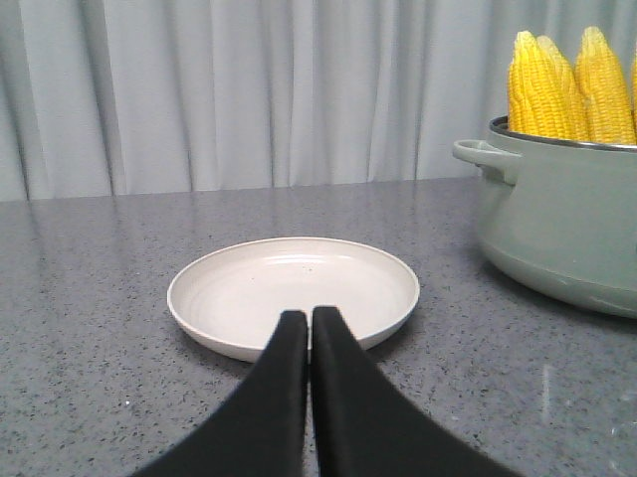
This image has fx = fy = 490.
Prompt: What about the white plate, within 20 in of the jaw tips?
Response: Yes

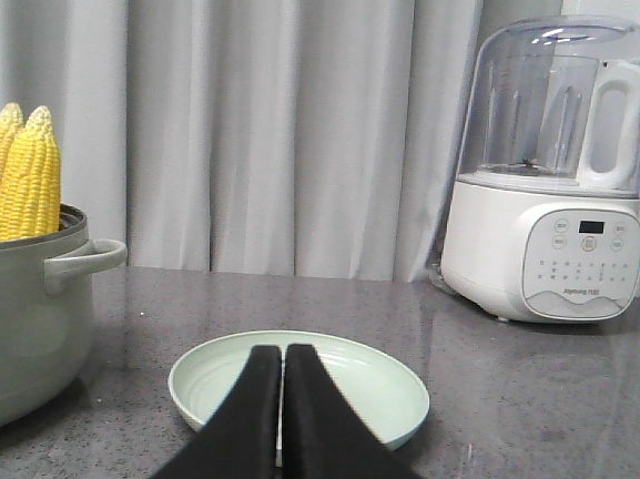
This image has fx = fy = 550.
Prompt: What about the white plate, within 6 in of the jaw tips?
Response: No

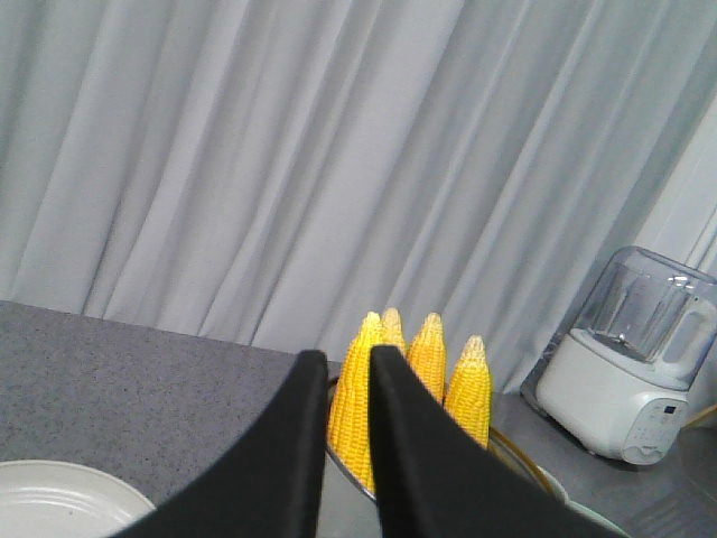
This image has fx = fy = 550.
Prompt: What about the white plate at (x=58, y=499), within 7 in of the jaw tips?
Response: No

